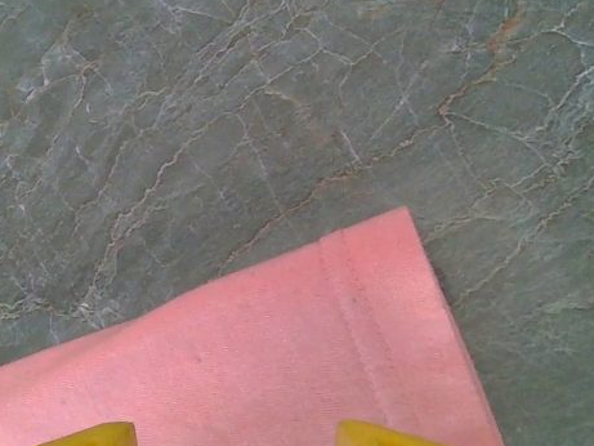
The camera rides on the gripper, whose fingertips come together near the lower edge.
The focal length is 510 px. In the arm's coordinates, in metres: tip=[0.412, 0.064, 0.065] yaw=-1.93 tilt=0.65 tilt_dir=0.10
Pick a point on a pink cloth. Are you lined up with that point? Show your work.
Pink cloth: at (237, 378)
Spot straight below the gripper: (287, 405)
Gap right in the picture ≈ -0.014 m
Gap up in the picture ≈ 0.006 m
Picture right, in the arm's axes = (cos(yaw), sin(yaw)) = (cos(-1.93), sin(-1.93)) = (-0.352, -0.936)
Picture up, in the arm's axes = (-sin(yaw), cos(yaw)) = (0.936, -0.352)
Move = gap right × picture right + gap up × picture up = -0.014 × (-0.352, -0.936) + 0.006 × (0.936, -0.352) = (0.011, 0.011) m
Target = tip + move = (0.412, 0.064) + (0.011, 0.011) = (0.423, 0.075) m
Length of the move = √(0.011² + 0.011²) = 0.016 m
Lined up (within 0.02 m)? 0.016 < 0.02, so yes
